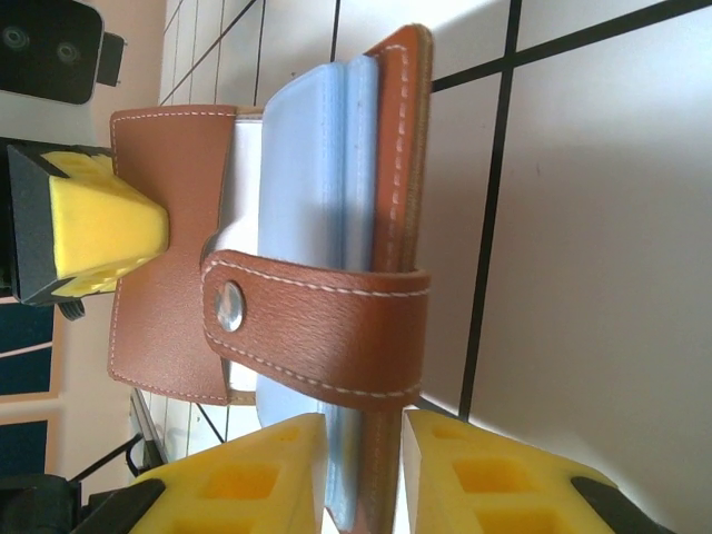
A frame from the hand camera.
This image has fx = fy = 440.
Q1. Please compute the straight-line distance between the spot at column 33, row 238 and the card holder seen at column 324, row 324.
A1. 5.4 in.

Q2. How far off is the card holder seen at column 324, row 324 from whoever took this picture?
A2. 2.8 in.

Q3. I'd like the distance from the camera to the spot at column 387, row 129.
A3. 3.0 in.

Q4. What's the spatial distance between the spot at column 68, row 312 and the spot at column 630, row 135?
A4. 9.8 in.

